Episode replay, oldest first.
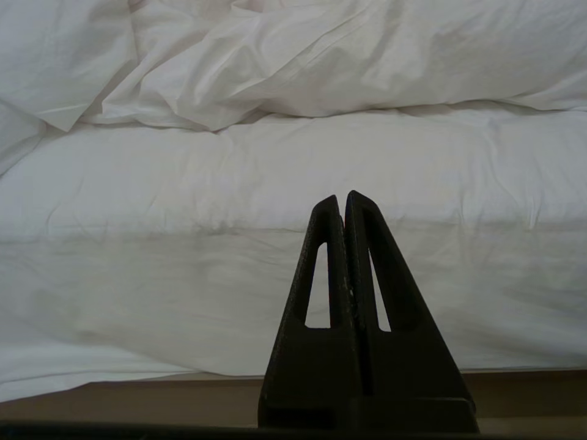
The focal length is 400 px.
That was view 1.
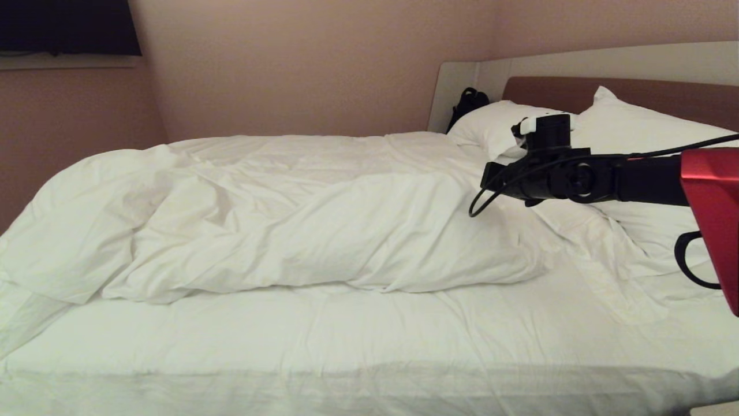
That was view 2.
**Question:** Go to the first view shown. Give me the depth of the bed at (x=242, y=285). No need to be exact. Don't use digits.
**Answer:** forty-four centimetres

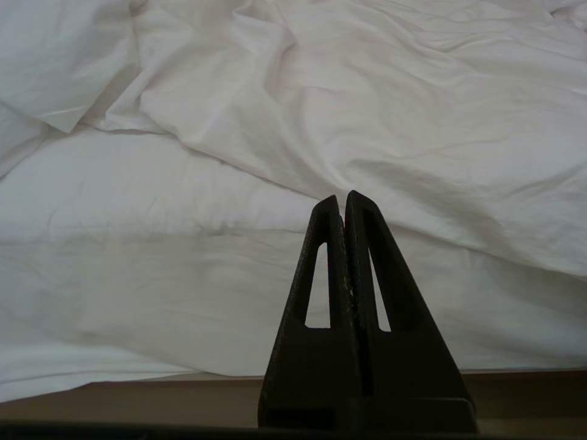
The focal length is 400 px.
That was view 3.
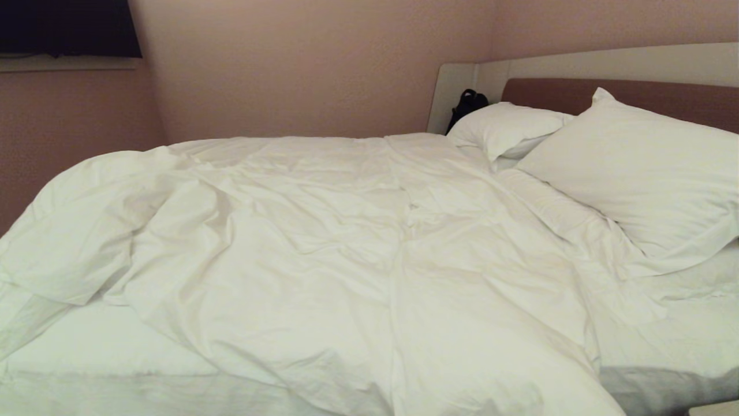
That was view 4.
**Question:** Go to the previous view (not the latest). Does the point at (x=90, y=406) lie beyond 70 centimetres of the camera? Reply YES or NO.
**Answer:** NO

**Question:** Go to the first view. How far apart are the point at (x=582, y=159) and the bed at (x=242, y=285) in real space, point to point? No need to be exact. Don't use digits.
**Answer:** thirty-nine centimetres

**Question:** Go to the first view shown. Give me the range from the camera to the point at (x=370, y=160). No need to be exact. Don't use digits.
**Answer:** forty-three centimetres

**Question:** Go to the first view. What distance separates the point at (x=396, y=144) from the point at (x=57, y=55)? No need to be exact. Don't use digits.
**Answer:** thirty-seven centimetres

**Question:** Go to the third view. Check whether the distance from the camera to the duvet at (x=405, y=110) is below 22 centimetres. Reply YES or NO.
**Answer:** NO

